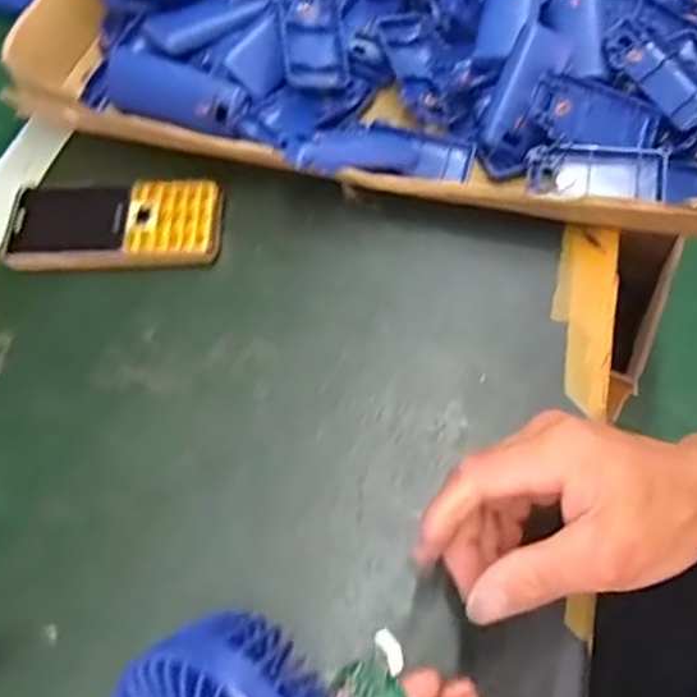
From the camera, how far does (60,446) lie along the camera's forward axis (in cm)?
44.9

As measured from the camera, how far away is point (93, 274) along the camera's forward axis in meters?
0.490

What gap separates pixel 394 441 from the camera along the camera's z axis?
1.396 feet

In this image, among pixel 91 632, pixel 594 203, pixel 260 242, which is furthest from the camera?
pixel 260 242

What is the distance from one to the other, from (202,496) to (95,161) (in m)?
0.247

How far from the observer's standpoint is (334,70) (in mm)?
505

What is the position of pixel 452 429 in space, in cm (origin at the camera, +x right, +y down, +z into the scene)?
(6.2, 4.6, 42.6)

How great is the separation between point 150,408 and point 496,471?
0.221 m

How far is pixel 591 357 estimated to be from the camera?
437 millimetres

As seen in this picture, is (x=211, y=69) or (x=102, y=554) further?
(x=211, y=69)

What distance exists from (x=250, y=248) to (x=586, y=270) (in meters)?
0.224

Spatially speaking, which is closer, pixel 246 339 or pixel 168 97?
pixel 246 339

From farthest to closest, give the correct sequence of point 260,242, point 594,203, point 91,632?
point 260,242 > point 594,203 > point 91,632

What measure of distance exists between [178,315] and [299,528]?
153mm

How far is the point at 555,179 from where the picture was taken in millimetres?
481

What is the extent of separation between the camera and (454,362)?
1.456ft

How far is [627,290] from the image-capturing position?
37.46 inches

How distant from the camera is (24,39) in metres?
0.491

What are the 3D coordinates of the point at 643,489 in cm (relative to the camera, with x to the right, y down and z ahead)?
(12.9, 6.1, 30.8)

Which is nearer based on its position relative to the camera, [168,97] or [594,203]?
[594,203]

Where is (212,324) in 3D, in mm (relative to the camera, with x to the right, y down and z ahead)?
(-80, -18, 468)

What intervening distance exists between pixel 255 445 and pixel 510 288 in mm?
184

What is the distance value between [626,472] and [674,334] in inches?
40.40
